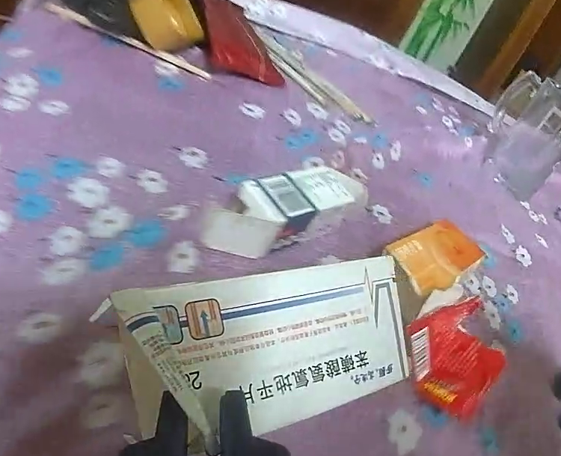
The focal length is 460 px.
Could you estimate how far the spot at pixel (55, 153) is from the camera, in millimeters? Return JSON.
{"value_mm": 280}
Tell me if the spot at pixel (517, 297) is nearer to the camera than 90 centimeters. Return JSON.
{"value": true}
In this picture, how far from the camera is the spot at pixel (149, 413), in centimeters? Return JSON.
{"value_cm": 12.6}
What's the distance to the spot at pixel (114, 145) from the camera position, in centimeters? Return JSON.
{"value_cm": 30.7}
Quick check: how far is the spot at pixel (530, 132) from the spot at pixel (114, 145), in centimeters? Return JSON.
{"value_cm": 49.6}
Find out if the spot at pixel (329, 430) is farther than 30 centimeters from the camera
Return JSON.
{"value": false}
